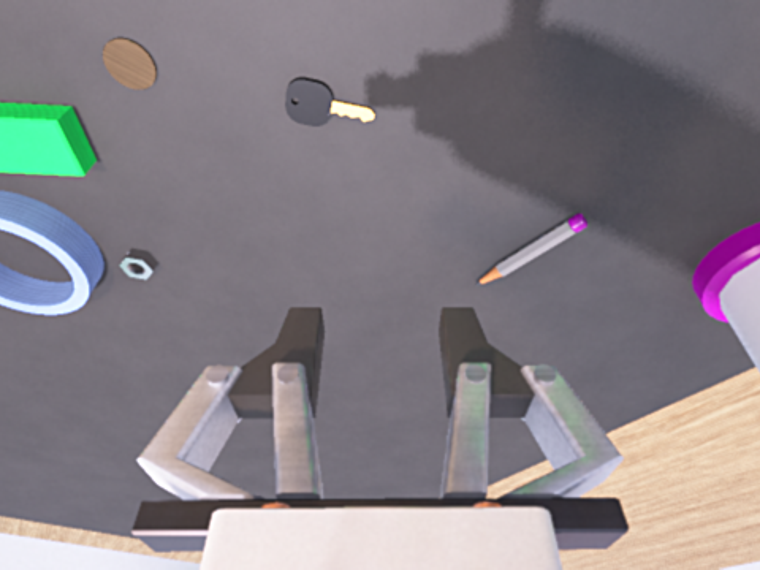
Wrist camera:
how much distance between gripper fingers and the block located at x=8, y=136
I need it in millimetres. 250
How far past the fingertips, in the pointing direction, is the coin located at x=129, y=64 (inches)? 6.5
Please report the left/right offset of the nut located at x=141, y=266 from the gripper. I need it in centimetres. left: 17.5
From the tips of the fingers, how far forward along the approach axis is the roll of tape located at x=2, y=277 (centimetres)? 16.4
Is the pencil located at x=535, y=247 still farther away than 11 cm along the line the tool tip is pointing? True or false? True
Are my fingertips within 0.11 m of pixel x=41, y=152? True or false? False
